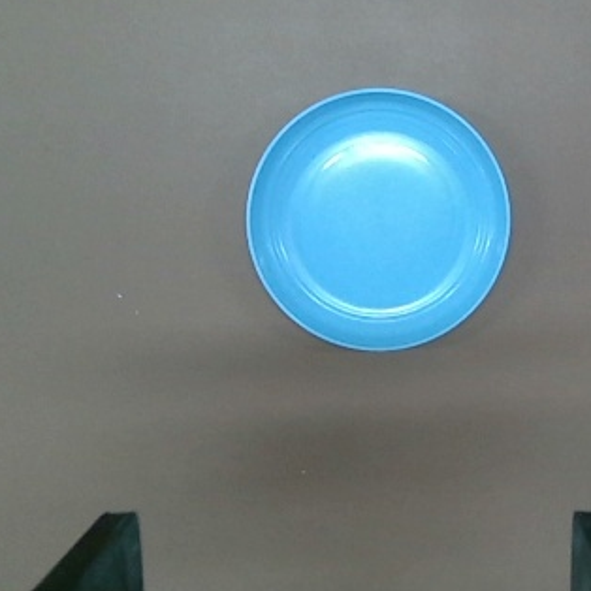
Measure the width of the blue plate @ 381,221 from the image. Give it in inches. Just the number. 8
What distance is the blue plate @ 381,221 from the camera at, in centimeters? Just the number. 57
